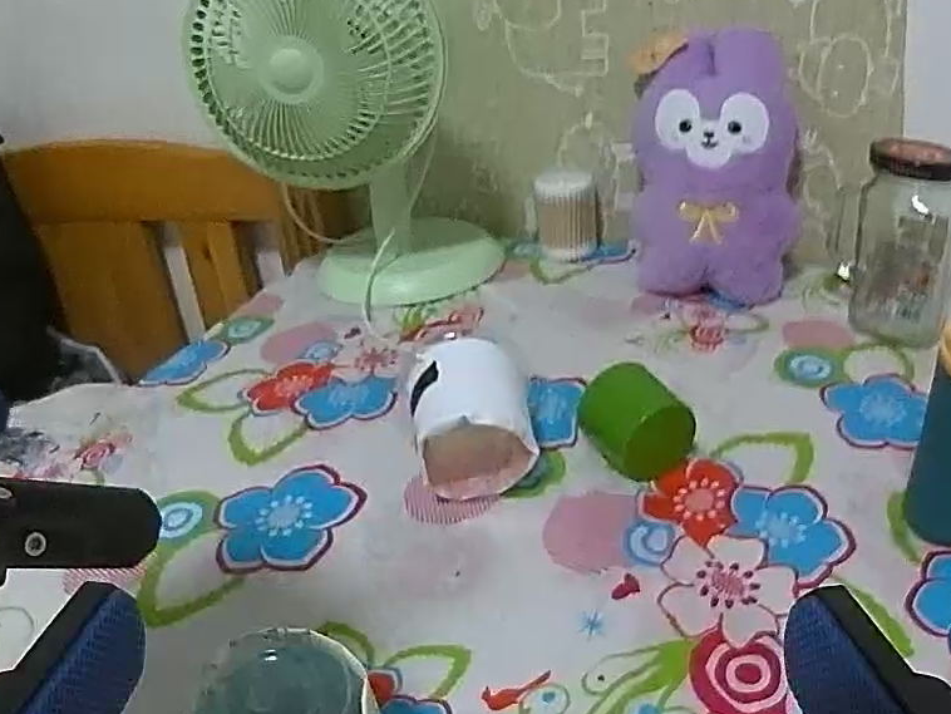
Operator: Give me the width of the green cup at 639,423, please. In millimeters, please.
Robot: 67 mm.
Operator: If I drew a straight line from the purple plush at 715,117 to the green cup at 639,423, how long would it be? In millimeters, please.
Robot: 300 mm.
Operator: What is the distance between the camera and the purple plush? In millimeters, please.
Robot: 559 mm.
